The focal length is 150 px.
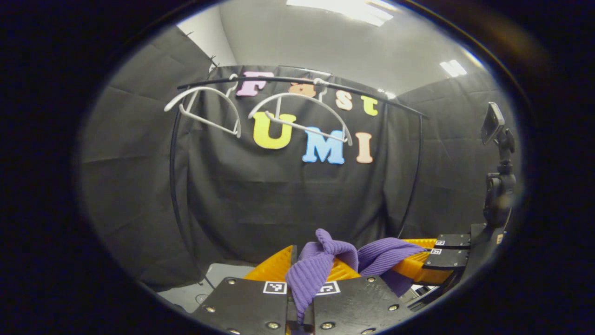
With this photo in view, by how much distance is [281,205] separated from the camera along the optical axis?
1.027 metres

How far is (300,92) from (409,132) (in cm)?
106.6

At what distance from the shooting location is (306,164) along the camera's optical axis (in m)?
1.044

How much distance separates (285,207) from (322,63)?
8.065 feet

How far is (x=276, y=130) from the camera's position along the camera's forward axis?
3.375 ft

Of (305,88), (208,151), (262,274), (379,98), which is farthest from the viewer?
(305,88)

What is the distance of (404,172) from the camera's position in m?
1.018

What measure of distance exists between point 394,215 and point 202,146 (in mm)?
1651

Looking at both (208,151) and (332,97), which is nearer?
(208,151)

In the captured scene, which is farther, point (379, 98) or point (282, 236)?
point (282, 236)

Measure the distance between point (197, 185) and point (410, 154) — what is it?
176.6 cm

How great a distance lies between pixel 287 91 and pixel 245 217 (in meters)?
1.177

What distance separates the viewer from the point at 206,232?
95.4 cm

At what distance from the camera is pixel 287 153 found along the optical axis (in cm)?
103.3

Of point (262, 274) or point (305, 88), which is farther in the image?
point (305, 88)

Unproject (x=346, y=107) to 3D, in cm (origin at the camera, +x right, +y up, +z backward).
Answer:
(41.3, 59.2, -110.8)

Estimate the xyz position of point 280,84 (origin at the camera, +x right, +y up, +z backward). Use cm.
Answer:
(-13.9, 80.5, -105.6)

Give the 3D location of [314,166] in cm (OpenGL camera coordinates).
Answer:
(12.7, 2.6, -104.7)

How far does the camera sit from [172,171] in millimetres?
379

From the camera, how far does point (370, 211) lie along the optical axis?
104.4 centimetres

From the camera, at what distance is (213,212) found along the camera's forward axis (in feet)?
3.158

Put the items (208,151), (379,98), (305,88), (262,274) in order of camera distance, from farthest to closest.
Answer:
(305,88) → (208,151) → (379,98) → (262,274)

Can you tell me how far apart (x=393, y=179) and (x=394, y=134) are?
453mm
